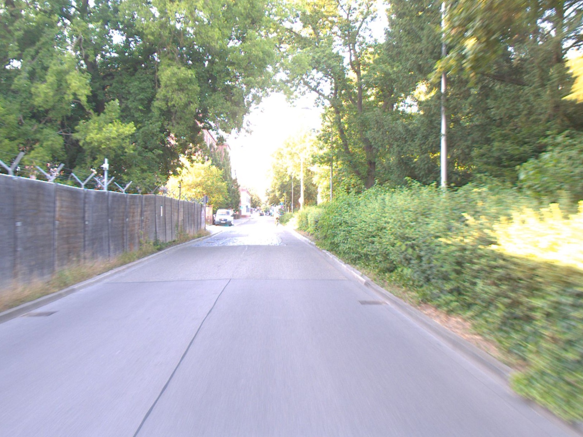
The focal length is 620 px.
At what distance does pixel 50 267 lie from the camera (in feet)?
43.7

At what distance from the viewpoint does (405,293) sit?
458 inches

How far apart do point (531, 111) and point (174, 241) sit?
19.7 metres

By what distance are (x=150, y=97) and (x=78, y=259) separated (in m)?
11.5

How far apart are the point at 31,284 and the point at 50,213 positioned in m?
2.67

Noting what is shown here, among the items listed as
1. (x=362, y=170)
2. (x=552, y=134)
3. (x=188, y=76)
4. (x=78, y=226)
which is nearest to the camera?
(x=552, y=134)

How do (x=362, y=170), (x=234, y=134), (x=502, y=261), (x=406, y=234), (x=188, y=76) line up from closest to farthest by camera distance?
(x=502, y=261) < (x=406, y=234) < (x=188, y=76) < (x=234, y=134) < (x=362, y=170)

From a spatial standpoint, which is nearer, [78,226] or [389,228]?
[389,228]

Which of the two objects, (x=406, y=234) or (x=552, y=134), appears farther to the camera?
(x=552, y=134)

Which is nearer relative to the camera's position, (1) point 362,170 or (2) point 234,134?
(2) point 234,134

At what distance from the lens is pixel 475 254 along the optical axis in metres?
8.08

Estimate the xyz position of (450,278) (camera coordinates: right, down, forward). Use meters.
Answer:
(2.38, 0.85, 9.27)

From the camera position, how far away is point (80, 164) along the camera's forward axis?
25.9 m

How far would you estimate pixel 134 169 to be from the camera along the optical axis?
75.6 ft

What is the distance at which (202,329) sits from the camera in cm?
841

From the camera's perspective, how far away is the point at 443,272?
939 cm

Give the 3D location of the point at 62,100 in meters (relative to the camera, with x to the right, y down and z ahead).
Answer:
(-8.41, -4.13, 22.53)

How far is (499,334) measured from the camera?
711cm

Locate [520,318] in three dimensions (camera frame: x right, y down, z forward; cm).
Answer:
(257, 107, 700)

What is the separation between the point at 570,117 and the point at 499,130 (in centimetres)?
165

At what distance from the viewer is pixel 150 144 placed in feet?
82.0

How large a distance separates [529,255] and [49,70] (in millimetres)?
20284

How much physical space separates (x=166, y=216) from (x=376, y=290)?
56.5 ft
